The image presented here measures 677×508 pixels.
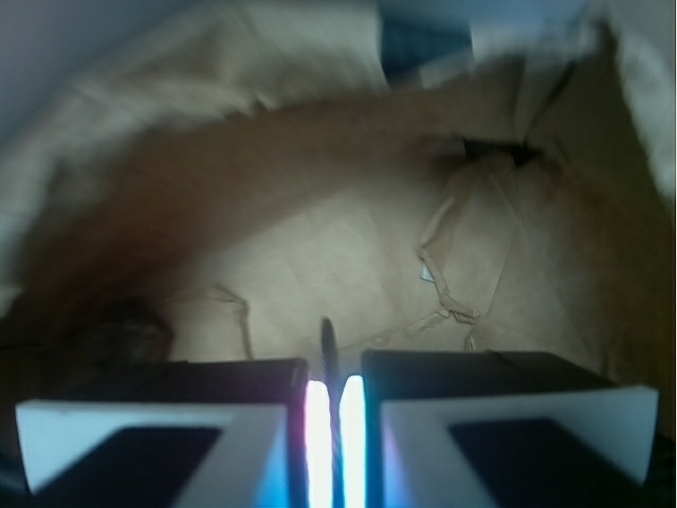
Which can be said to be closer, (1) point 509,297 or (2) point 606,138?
(2) point 606,138

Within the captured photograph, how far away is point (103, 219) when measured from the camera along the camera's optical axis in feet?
0.431

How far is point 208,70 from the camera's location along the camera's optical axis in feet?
0.314

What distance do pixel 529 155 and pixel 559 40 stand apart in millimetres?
98

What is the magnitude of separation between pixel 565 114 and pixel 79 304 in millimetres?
210

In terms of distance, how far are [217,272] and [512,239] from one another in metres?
0.152

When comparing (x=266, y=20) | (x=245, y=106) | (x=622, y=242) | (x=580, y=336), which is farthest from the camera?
(x=580, y=336)

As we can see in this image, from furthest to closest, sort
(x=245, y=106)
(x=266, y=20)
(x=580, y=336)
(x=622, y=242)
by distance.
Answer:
(x=580, y=336) > (x=622, y=242) > (x=245, y=106) > (x=266, y=20)

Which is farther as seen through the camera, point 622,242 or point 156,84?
point 622,242

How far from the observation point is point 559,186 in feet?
0.523

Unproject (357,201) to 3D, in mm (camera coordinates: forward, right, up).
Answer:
(182, 18, 30)

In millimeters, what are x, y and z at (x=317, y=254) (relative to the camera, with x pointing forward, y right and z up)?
(181, -2, 2)

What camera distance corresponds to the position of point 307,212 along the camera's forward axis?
0.591ft

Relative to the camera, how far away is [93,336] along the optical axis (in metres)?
0.146

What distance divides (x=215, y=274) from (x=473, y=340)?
0.135 m

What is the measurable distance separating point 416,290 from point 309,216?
0.218 feet

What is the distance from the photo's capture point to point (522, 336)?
171mm

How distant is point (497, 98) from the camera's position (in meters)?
0.099

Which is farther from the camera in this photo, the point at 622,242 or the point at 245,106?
the point at 622,242

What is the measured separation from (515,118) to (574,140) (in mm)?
23

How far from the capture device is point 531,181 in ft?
0.535

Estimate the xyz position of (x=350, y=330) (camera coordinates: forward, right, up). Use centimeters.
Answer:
(17.6, 1.5, -3.6)

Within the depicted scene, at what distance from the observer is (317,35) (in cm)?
8.5
